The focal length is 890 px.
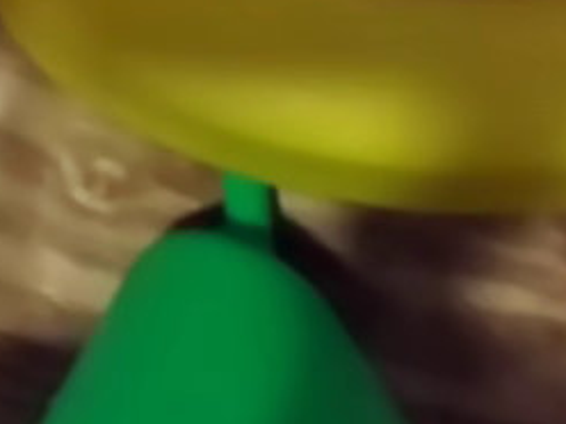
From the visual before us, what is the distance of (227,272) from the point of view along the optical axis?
0.114 metres

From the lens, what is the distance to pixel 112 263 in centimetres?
14.2

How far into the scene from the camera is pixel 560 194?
10.9 centimetres

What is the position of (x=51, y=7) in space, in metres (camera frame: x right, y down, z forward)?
(-0.031, -0.027, 0.113)

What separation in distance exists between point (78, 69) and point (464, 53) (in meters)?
0.049

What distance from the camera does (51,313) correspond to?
0.142 m

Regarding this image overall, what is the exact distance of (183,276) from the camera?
11.4 cm

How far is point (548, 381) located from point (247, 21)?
7.7 cm

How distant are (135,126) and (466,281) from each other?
0.058m

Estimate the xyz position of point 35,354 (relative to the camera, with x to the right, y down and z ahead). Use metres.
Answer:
(-0.041, 0.023, 0.143)

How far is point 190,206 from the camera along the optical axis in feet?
0.462

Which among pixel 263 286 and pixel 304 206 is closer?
pixel 263 286

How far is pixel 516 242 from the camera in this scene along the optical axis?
137 mm

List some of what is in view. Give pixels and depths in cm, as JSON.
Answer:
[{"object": "banana", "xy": [423, 78], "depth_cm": 10.5}]

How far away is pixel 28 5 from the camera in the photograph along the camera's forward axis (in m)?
0.114

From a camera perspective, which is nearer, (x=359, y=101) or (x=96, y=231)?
(x=359, y=101)

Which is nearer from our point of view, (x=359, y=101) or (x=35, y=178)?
(x=359, y=101)

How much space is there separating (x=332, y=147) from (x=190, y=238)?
0.026 meters
